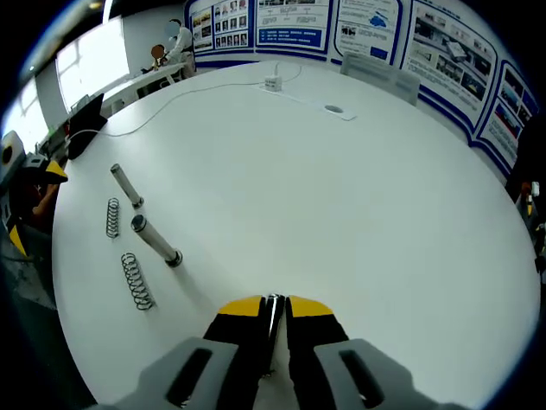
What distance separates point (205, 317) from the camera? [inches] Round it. About 4 in.
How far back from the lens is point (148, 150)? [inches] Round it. About 9 in.
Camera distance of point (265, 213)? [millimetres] About 167 mm.
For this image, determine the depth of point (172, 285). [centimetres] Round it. About 12 cm.
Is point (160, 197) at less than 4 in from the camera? No.
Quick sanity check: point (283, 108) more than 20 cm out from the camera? Yes.
